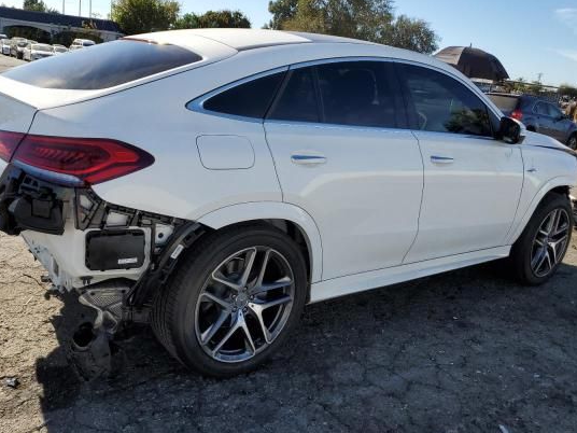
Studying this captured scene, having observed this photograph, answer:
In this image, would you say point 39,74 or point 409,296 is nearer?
point 39,74

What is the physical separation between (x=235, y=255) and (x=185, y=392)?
746 millimetres

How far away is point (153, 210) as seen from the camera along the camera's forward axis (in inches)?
94.5

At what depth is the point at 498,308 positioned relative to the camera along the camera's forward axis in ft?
14.0

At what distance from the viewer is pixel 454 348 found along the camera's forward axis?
11.6ft

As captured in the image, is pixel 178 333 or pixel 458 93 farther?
pixel 458 93

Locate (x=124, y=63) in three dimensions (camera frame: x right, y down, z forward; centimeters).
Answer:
(-88, -82, 285)

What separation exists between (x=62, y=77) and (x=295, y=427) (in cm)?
214

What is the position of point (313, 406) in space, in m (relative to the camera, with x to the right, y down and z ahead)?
(0.13, 0.96, 2.77)

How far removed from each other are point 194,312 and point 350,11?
49.5 meters

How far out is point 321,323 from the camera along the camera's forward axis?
144 inches

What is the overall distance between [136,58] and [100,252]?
1.14m

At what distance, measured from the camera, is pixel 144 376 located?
2.87 m

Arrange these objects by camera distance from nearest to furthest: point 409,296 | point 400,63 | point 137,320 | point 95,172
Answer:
point 95,172 < point 137,320 < point 400,63 < point 409,296

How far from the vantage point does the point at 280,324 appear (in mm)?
3053

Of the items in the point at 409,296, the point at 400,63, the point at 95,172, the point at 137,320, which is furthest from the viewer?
the point at 409,296

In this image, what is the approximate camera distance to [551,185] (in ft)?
15.0

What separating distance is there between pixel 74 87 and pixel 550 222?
4.00 m

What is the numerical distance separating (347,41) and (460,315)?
2151 millimetres

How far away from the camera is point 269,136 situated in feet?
9.04

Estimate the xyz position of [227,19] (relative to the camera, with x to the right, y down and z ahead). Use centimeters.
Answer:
(-697, -2250, 6111)

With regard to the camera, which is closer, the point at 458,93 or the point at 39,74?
the point at 39,74

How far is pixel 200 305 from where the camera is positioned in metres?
2.85
